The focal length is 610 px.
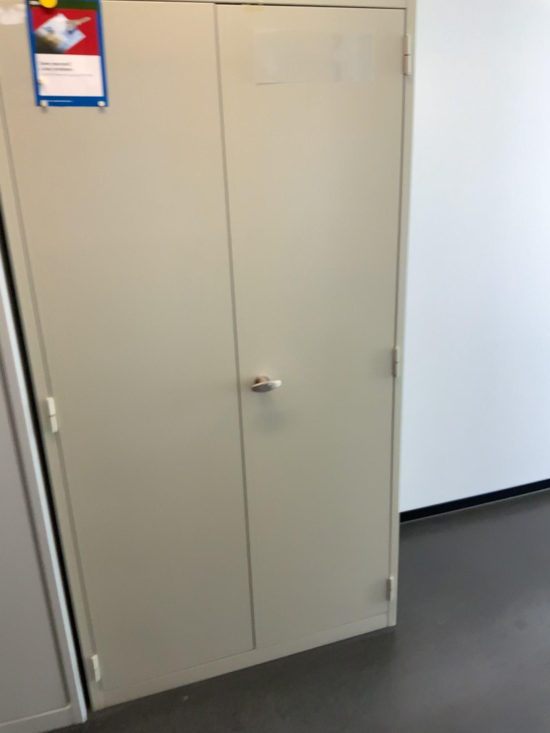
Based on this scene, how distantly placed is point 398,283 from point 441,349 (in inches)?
32.5

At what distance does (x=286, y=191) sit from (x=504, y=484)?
6.15ft

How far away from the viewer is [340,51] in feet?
4.81

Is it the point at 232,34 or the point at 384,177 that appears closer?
the point at 232,34

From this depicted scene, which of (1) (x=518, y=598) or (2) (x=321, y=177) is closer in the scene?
(2) (x=321, y=177)

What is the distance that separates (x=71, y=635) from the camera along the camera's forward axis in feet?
5.64

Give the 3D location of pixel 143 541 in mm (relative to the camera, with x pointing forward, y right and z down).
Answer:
(1711, -363, 509)

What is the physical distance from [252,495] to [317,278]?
653 mm

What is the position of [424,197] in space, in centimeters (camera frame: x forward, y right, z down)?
(220, 54, -58)

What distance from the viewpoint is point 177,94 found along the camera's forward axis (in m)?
1.38

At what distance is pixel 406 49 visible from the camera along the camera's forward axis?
1546 mm

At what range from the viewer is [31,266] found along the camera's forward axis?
4.60 feet

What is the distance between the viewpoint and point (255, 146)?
4.84 feet

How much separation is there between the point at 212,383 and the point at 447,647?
1182 mm

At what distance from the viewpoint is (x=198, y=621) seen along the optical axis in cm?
186

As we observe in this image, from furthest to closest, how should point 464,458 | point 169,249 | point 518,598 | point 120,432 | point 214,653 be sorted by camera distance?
1. point 464,458
2. point 518,598
3. point 214,653
4. point 120,432
5. point 169,249

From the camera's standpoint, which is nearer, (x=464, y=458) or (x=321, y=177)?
(x=321, y=177)

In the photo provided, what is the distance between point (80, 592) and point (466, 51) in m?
2.11

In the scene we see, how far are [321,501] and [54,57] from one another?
135cm

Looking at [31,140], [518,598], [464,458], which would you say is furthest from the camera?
[464,458]

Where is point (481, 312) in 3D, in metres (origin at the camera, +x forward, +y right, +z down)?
(2.45, 0.83, -0.18)

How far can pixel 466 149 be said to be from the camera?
87.0 inches

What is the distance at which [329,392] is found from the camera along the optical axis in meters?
1.75
